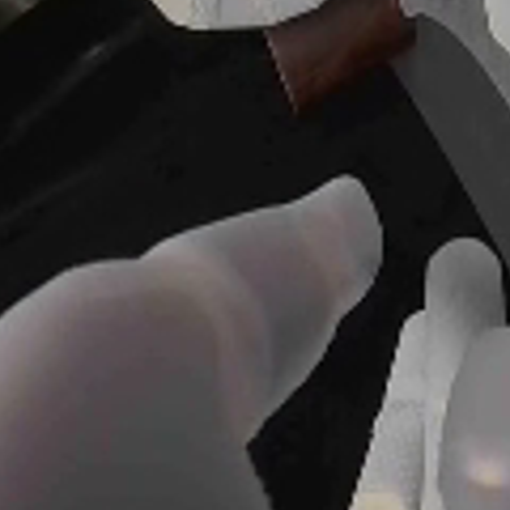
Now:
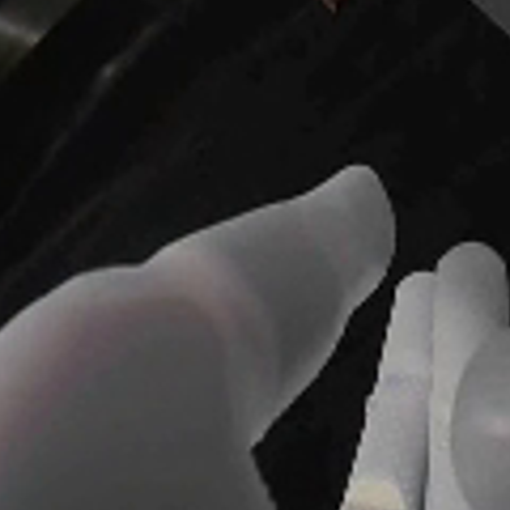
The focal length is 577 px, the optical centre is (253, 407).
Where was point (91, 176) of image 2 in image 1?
[48, 166]
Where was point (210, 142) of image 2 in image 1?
[167, 160]
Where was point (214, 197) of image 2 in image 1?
[164, 216]
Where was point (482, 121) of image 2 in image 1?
[425, 197]
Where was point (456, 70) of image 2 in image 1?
[408, 142]
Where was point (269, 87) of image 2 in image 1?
[230, 118]
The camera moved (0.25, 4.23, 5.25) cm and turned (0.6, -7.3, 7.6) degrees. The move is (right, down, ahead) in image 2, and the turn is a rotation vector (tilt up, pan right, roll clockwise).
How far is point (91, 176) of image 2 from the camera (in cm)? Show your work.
Same point in image 1: (48, 166)
Lens distortion: too large to triangulate
Depth by eye ≈ 120.3 cm
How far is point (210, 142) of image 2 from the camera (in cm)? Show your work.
Same point in image 1: (167, 160)
Lens distortion: too large to triangulate
Depth by eye ≈ 103.5 cm
